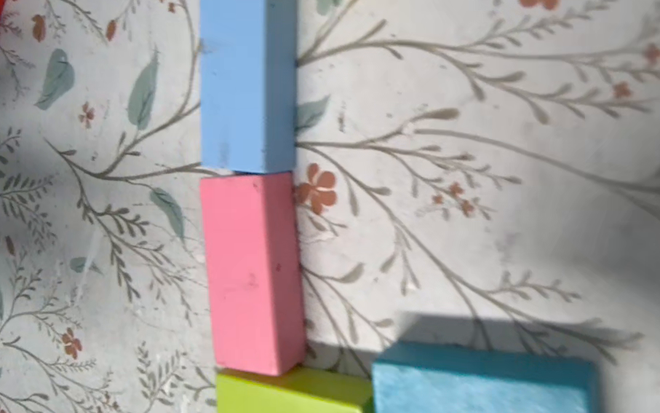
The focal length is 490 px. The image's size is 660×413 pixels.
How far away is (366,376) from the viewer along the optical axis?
164 millimetres

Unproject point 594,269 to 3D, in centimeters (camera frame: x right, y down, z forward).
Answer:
(6.8, 1.5, 11.6)

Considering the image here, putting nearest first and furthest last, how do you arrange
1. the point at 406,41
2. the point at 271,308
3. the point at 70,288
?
the point at 406,41
the point at 271,308
the point at 70,288

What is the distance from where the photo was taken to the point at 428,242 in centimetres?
14.4

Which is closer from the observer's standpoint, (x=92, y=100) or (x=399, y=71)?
(x=399, y=71)

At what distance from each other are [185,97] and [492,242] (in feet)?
0.42

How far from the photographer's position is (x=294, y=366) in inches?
6.98

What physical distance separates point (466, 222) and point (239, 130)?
77mm

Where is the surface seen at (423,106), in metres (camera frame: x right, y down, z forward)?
(0.028, -0.027, 0.139)

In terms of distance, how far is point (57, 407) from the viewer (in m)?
0.28

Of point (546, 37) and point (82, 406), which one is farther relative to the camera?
point (82, 406)

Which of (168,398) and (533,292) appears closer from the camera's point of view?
(533,292)

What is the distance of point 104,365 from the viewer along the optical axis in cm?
25.0

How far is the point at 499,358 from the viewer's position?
0.13 metres

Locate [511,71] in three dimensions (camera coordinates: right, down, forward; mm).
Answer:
(49, -34, 122)

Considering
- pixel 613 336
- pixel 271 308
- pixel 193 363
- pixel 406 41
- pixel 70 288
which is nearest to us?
pixel 613 336

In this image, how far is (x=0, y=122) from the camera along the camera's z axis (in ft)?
0.91

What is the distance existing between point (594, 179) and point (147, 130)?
172mm

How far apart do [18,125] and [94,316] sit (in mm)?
96

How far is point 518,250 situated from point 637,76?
5.1cm

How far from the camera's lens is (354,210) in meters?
0.16

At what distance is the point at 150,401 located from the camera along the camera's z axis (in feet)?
0.76

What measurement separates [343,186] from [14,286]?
8.28 inches
